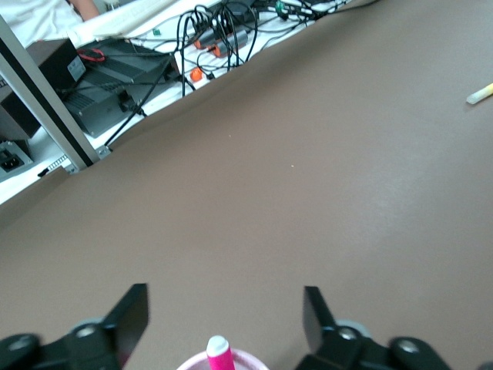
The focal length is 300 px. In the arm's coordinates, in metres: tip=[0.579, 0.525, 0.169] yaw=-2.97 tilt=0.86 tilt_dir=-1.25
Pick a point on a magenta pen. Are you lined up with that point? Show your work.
Magenta pen: pixel (219, 354)
Spot straight below the gripper: (267, 362)
Offset right in the image ≈ -0.024 m
Offset up in the image ≈ -0.013 m (measured in the arm's xy plane; from this camera angle, the point appears above the landing spot)
Image right, in the arm's axes = (cos(yaw), sin(yaw)) = (cos(-2.97), sin(-2.97)) = (-0.985, -0.171)
Image up, in the arm's axes = (-sin(yaw), cos(yaw)) = (0.171, -0.985)
Move = offset right × image right + offset up × image up = -0.024 × (-0.985, -0.171) + (-0.013) × (0.171, -0.985) = (0.021, 0.017) m
Goal = tip + move = (0.579, 0.525) + (0.021, 0.017) = (0.600, 0.542) m
Distance to move = √(0.021² + 0.017²) = 0.027 m
Lined up (within 0.02 m)? 0.027 ≥ 0.02, so no
